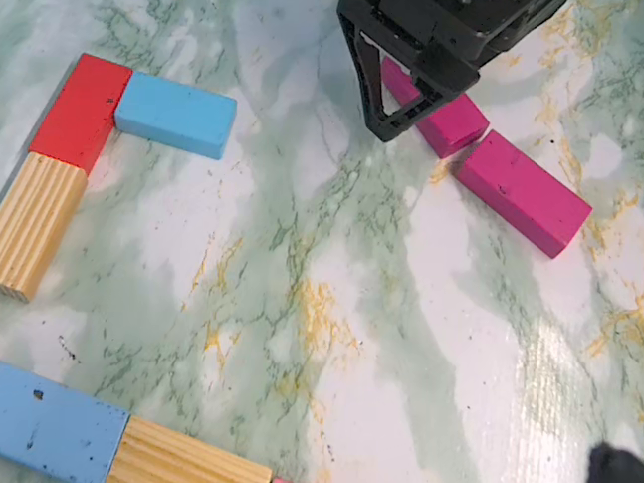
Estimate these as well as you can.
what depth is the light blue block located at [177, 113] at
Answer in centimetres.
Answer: 33.1 centimetres from the camera.
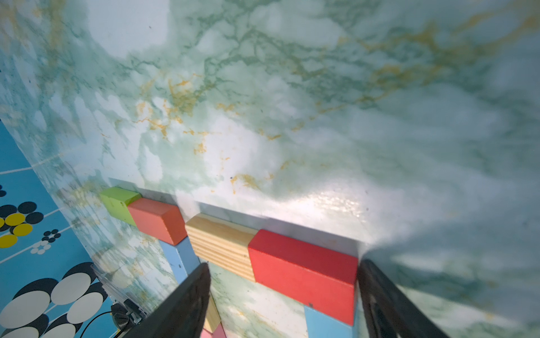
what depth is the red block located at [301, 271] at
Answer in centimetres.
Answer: 9.6 centimetres from the camera.
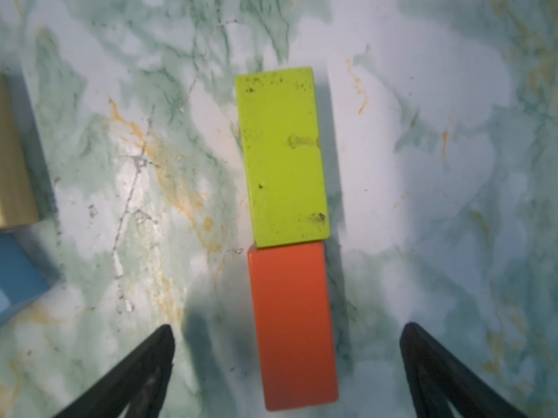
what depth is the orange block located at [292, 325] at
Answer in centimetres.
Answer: 8.9 centimetres from the camera.
